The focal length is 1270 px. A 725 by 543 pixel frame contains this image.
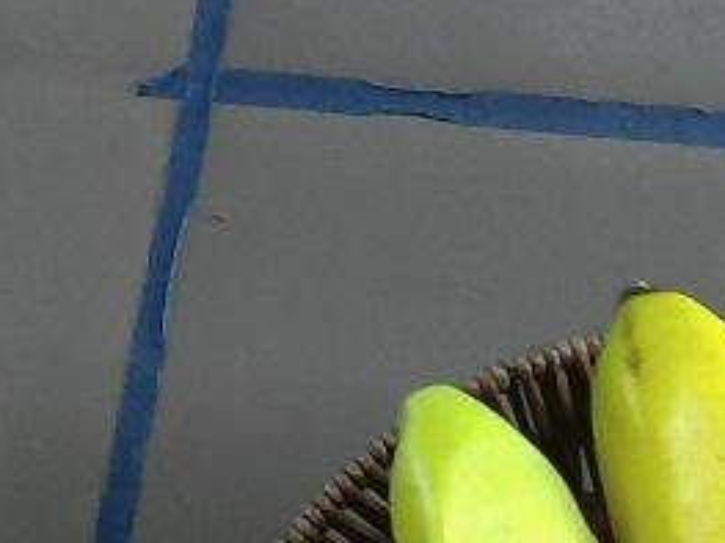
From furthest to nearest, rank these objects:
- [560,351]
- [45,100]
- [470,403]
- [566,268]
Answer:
[45,100], [566,268], [560,351], [470,403]

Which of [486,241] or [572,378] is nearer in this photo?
[572,378]

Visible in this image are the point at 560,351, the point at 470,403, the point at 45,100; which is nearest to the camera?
the point at 470,403

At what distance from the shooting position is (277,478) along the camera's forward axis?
328 millimetres

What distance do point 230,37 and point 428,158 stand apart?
0.066 meters

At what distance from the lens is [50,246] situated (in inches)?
13.73

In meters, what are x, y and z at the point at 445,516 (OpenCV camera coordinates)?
(0.015, 0.044, 0.230)

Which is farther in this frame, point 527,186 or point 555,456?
point 527,186

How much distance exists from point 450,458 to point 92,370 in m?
0.134

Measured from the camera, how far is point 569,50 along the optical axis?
0.354 metres

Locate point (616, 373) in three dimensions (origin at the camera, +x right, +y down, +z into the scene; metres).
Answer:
(0.048, 0.020, 0.247)

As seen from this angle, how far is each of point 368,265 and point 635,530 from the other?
5.09 inches

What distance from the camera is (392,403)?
331 millimetres

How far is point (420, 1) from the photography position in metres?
0.361

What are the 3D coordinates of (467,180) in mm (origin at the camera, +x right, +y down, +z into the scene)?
(27, -24, 346)

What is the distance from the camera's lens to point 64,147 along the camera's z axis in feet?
1.169

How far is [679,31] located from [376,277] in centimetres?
10.2

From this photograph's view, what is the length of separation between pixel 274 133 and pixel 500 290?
75 millimetres

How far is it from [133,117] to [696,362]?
180 mm

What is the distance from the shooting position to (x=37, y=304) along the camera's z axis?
1.131ft

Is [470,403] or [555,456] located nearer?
[470,403]

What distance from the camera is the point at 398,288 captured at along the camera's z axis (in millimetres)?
339

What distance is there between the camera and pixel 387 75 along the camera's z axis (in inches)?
14.00
